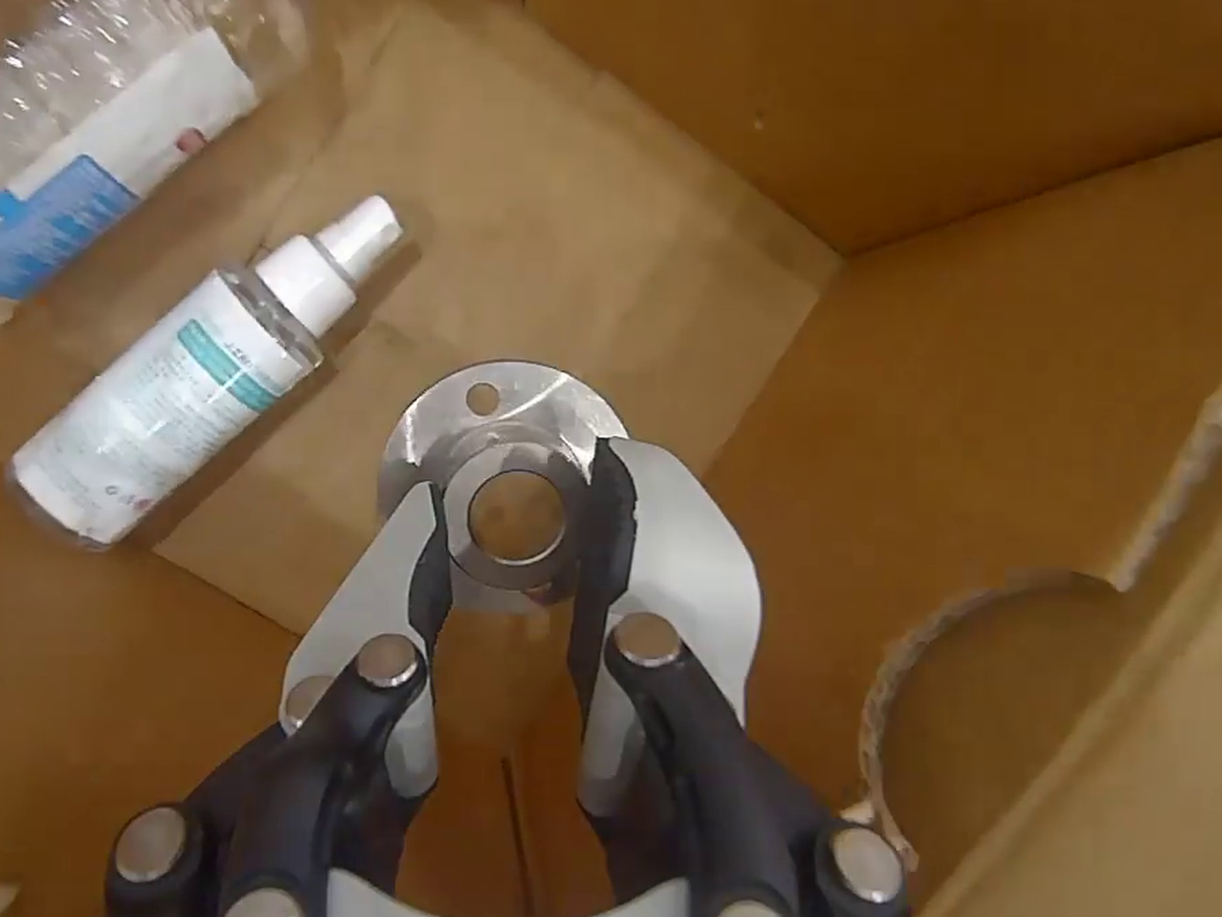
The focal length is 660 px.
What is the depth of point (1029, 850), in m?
0.09
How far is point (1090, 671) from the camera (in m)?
0.10
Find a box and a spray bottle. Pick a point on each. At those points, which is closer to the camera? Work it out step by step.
Box: at (1037, 211), depth ≈ 14.5 cm
Spray bottle: at (179, 387), depth ≈ 18.9 cm
Compare the depths: 14.5 < 18.9
Closer to the camera: box
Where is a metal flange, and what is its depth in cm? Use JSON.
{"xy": [548, 409], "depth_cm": 13.3}
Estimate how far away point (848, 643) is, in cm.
13.9
